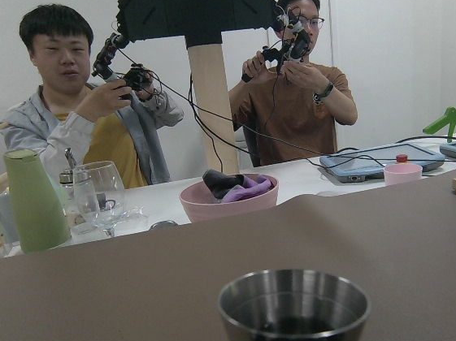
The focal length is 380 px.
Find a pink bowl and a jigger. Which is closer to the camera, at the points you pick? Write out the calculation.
Pink bowl: pixel (205, 211), depth ≈ 65.5 cm
Jigger: pixel (295, 321), depth ≈ 24.4 cm
Compare the depths: 24.4 < 65.5
Closer: jigger
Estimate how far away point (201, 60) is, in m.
1.06
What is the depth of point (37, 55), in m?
1.06
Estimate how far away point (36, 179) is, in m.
0.56
